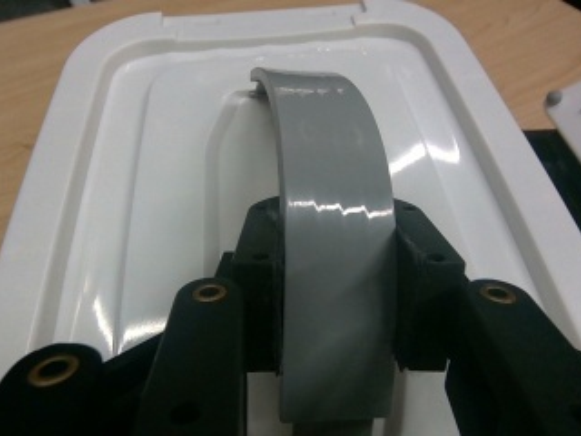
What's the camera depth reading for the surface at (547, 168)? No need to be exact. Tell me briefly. 217 millimetres, roughly.
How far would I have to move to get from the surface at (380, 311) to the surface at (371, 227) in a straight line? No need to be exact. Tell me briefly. Best guess: 20 millimetres.
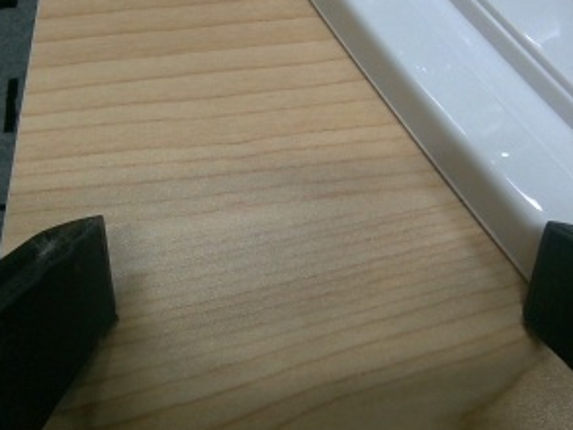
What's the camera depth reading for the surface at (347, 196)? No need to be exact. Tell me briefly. 109 millimetres, roughly.
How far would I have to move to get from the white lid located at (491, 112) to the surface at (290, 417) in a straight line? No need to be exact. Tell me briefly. Best guess: 90 millimetres.
